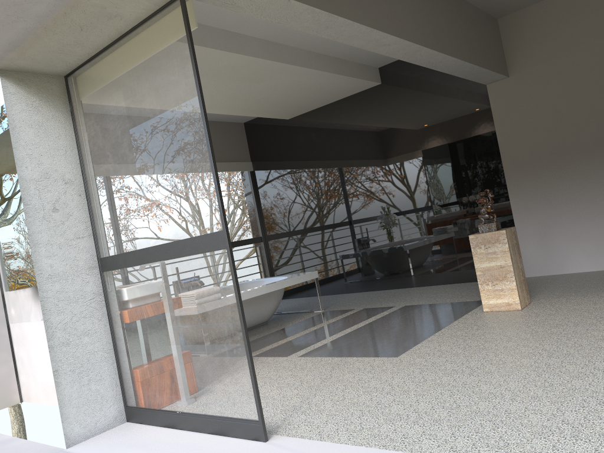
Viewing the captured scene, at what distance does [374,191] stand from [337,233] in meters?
0.90

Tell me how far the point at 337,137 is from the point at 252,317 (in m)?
3.00

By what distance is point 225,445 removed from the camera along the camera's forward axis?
2.67 metres

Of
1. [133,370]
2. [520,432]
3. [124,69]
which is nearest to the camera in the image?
[520,432]

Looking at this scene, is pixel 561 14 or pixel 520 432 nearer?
pixel 520 432

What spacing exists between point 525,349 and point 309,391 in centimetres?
140

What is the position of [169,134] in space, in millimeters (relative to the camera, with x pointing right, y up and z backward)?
(-1107, 728, -4374)

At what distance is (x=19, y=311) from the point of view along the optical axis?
449 centimetres

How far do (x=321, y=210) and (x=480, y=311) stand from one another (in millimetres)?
3571

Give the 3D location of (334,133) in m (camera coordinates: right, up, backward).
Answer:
(0.47, 1.28, -7.61)

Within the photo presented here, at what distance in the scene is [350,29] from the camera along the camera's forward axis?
3.61 metres

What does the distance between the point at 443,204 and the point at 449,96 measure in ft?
4.41

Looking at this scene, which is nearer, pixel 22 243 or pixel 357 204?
pixel 22 243

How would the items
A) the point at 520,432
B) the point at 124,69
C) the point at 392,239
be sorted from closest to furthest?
the point at 520,432, the point at 124,69, the point at 392,239

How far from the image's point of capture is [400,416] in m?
2.61

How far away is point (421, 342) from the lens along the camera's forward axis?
13.2 feet

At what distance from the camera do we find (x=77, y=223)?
3374 mm

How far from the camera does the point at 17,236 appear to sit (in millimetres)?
3840

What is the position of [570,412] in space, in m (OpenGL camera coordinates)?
(1.18, -0.84, -2.29)

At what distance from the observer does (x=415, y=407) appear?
2699 millimetres

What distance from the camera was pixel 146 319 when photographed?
2.25m

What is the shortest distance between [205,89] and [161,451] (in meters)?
4.12

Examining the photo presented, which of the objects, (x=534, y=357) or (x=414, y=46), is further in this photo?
(x=414, y=46)
